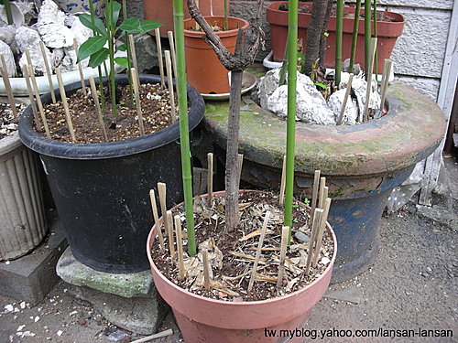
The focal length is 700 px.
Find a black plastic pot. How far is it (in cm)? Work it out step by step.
Location: (111, 186)
Opposite edges: (83, 262), (151, 76)
Apparent span = √((151 - 83)² + (262 - 76)²) = 198 px
Real span ≈ 38.9 cm
Depth = focal length × real span / apparent span = 700 × 38.9 / 198 = 137.5 cm
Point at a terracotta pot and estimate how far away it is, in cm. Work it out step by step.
Location: (207, 58)
Opposite edges: (201, 92), (218, 16)
Apparent span = √((218 - 201)² + (92 - 16)²) = 78 px
Real span ≈ 17.2 cm
Depth = focal length × real span / apparent span = 700 × 17.2 / 78 = 154.4 cm
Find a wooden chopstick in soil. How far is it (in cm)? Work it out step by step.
Location: (258, 251)
Opposite edges: (248, 294), (268, 210)
Apparent span = √((268 - 248)² + (294 - 210)²) = 86 px
Real span ≈ 14.4 cm
Depth = focal length × real span / apparent span = 700 × 14.4 / 86 = 117.2 cm
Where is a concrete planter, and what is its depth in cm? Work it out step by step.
Location: (342, 163)
Opposite edges: (221, 154), (430, 154)
Apparent span = 430 - 221 = 209 px
Real span ≈ 43.1 cm
Depth = focal length × real span / apparent span = 700 × 43.1 / 209 = 144.4 cm
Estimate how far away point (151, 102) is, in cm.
151.1
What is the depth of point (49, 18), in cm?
167.5
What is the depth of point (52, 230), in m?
1.655
